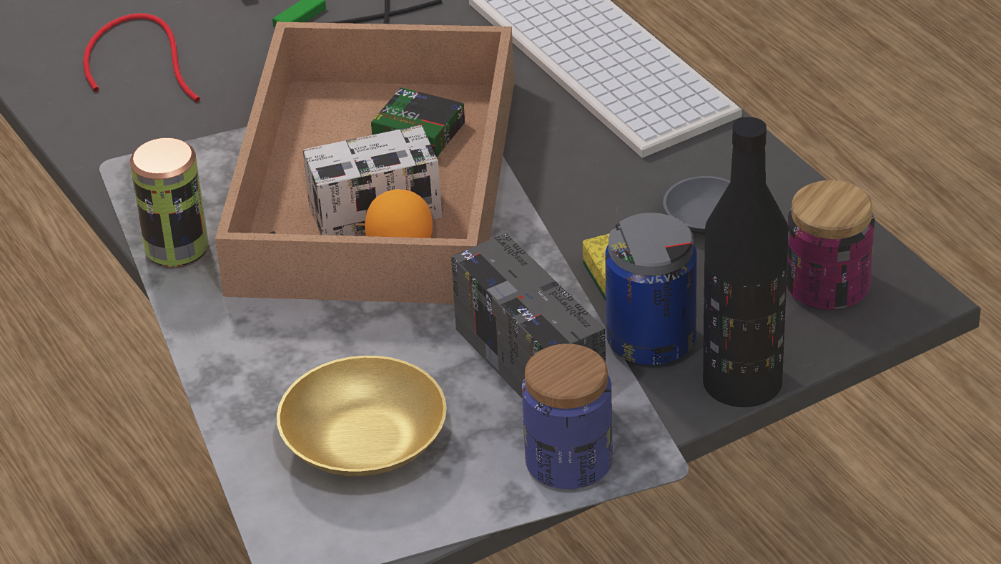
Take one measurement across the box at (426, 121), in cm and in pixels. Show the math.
Physical size ≈ 8.3 cm
Edge pixels: (384, 107), (456, 132)
Apparent size = sqrt((456 - 384)^2 + (132 - 107)^2) = 76 px
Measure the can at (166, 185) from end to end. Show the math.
Physical size ≈ 13.3 cm
Edge pixels: (159, 139), (180, 266)
Apparent size = sqrt((180 - 159)^2 + (266 - 139)^2) = 129 px
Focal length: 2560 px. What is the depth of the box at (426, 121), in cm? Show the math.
Distance from the camera = focal length * physical size / apparent size = 2560 * 8.3 / 76 = 279.6 cm
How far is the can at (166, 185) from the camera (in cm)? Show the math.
Distance from the camera = focal length * physical size / apparent size = 2560 * 13.3 / 129 = 263.9 cm
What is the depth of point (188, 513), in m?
3.62
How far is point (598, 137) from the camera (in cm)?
275.7
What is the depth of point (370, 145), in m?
2.63
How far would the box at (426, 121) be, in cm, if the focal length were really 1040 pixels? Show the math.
Distance from the camera = focal length * physical size / apparent size = 1040 * 8.3 / 76 = 113.6 cm
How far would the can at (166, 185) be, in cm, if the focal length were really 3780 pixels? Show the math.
Distance from the camera = focal length * physical size / apparent size = 3780 * 13.3 / 129 = 389.7 cm
